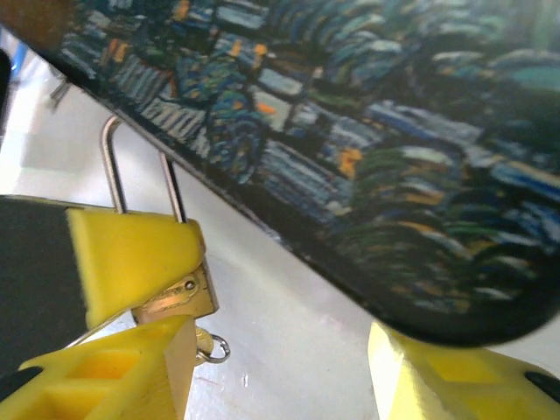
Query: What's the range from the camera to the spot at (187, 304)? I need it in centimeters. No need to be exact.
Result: approx. 11 centimeters
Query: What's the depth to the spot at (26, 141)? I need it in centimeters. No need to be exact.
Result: approx. 34 centimeters
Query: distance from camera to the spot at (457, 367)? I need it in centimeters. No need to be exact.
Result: approx. 7 centimeters
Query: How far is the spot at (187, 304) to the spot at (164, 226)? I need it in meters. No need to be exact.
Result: approx. 0.03 meters
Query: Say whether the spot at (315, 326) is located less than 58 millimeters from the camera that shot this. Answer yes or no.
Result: no
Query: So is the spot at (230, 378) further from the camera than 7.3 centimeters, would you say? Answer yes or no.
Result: yes
